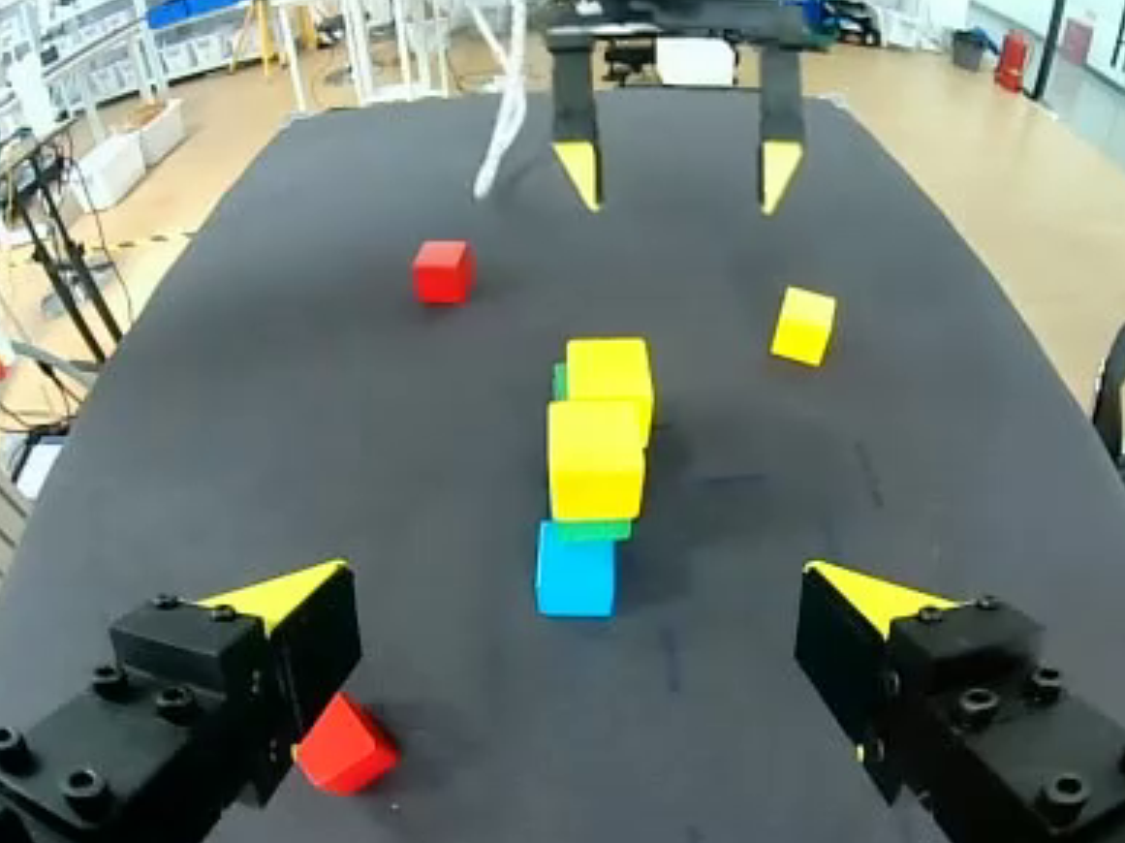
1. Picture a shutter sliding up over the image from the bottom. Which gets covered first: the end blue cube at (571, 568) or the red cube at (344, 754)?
The red cube.
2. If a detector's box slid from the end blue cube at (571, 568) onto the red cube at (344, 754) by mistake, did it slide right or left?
Left.
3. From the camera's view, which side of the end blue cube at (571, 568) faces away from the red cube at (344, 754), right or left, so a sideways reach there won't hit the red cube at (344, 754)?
Right.
